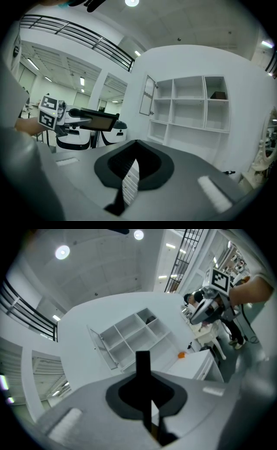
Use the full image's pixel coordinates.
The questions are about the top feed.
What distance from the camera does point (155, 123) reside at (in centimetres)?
105.9

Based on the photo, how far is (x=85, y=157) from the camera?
4.8 centimetres

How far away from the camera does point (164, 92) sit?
3.730 ft

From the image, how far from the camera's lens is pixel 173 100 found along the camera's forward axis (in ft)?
2.69

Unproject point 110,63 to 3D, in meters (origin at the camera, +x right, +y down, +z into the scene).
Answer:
(-0.821, -1.412, 1.701)

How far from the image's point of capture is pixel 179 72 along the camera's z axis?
3.224 ft

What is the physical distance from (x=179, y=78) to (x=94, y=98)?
1905mm

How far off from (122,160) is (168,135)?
3.015 ft

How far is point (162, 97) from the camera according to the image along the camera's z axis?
1.15m

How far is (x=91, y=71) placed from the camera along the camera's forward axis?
2003 mm

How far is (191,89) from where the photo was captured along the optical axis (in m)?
0.82

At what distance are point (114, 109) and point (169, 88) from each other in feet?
13.62

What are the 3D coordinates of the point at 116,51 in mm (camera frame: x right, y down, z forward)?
(-733, -2122, 1863)

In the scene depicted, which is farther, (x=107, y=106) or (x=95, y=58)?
(x=107, y=106)

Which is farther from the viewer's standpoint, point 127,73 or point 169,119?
point 127,73

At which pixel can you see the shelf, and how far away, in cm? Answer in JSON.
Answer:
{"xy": [190, 103], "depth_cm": 74.3}

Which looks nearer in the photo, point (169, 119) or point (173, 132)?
point (169, 119)

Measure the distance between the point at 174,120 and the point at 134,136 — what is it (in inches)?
36.02
